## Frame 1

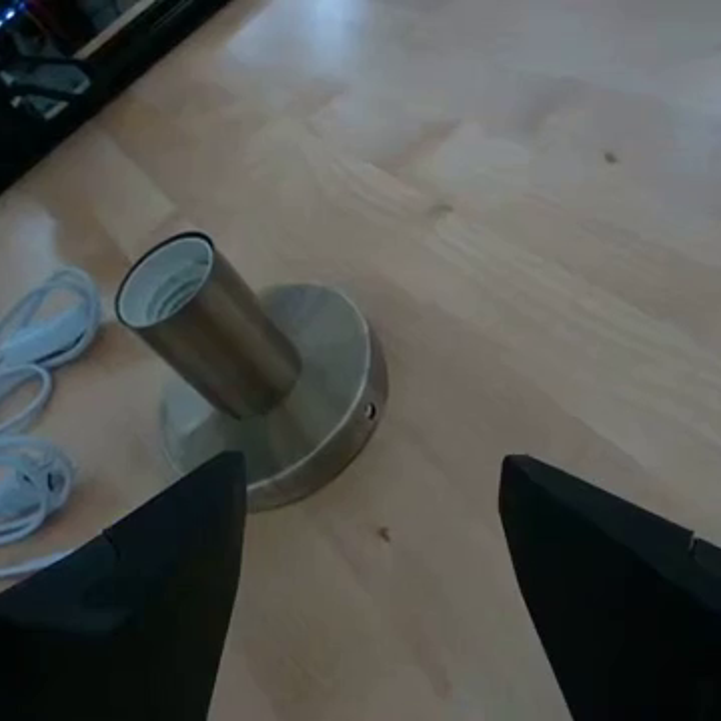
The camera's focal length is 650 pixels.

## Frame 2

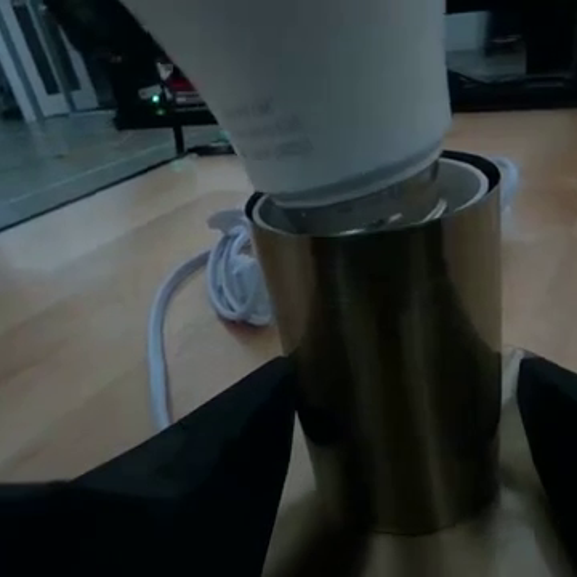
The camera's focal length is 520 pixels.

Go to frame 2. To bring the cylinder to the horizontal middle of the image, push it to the left.
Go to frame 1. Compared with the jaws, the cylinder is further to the left in the image.
